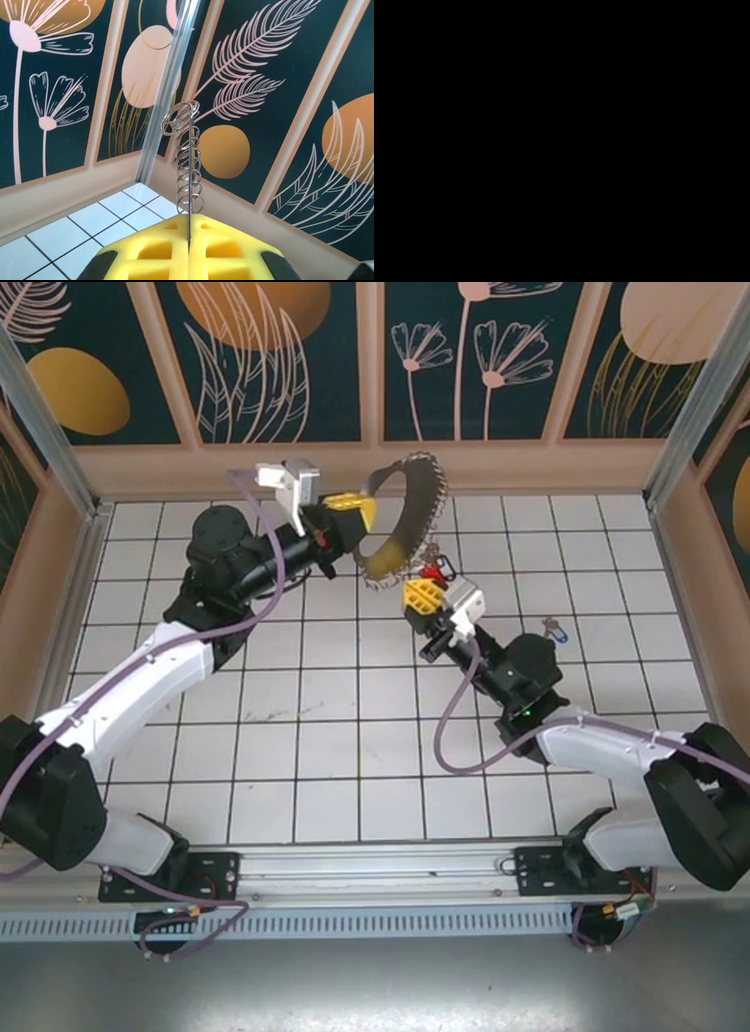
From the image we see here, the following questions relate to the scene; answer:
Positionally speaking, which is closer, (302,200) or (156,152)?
(302,200)

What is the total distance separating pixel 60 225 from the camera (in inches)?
22.02

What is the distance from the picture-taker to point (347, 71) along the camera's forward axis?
559mm

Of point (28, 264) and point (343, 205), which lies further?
point (343, 205)

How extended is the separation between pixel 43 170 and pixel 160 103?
16.37 inches

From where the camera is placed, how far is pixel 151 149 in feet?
2.81

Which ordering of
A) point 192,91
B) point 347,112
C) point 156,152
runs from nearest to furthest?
point 347,112 < point 192,91 < point 156,152

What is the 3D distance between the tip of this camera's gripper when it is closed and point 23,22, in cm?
45.7

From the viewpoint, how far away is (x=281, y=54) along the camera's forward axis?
0.62 meters

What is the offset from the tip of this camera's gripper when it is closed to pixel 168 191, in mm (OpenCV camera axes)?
(-64, 154, 770)

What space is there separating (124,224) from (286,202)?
467mm

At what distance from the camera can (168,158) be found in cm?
85.0

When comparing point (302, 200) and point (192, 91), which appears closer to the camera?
point (302, 200)

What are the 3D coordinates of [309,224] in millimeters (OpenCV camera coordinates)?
(350, 237, 652)

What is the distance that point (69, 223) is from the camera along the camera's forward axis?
576 millimetres

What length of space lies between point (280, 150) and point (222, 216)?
293mm

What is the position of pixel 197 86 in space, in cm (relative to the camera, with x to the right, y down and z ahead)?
(3.9, -17.9, 75.6)

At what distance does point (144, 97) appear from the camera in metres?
0.74

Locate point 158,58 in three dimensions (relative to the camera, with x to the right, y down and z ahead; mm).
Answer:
(-86, -257, 715)

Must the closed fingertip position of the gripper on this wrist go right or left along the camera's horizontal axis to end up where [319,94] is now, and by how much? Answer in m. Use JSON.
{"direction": "right", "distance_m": 0.346}

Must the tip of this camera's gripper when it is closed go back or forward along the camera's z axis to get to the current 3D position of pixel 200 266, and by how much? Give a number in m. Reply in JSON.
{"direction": "back", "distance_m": 0.036}

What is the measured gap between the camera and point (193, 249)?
6.6 cm

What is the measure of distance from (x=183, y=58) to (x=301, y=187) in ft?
1.77

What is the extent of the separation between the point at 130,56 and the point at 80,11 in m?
0.18

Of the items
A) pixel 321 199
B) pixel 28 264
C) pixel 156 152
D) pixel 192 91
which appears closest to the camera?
pixel 28 264

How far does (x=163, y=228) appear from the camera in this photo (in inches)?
3.09

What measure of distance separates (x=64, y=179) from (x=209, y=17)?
0.62 metres
